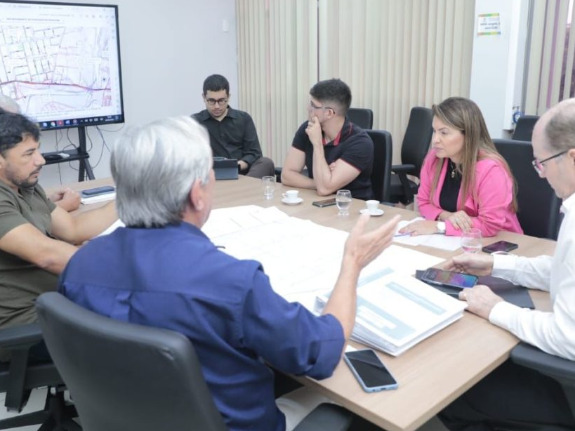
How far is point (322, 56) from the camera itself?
495 cm

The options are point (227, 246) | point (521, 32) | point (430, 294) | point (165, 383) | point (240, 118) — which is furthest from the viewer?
point (240, 118)

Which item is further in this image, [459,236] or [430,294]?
[459,236]

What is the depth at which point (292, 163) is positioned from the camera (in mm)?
3199

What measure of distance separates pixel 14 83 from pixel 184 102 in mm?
1726

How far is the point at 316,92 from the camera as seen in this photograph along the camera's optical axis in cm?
299

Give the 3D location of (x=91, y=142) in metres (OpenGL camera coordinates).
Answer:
(-1.80, 0.67, -4.84)

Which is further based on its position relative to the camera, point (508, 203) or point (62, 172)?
point (62, 172)

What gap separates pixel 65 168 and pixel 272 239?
10.7ft

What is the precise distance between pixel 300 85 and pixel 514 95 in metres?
2.01

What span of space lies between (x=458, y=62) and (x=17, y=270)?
138 inches

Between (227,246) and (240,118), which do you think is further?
(240,118)

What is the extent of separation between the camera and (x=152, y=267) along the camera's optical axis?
998mm

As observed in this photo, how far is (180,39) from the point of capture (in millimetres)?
5256

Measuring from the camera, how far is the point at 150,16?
4.99 meters

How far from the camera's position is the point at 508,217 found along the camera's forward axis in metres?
2.26

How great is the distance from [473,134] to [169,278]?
1.74 metres

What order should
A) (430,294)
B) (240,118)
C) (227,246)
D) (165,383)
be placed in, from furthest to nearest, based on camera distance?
(240,118), (227,246), (430,294), (165,383)

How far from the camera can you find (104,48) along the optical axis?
4.54 m

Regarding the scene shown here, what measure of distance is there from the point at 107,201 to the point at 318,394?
5.64 feet

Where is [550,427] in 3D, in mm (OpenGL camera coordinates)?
(706, -570, -1459)

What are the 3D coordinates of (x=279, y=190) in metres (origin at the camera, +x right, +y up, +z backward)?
(-0.04, 0.14, -2.99)

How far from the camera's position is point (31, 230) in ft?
5.72
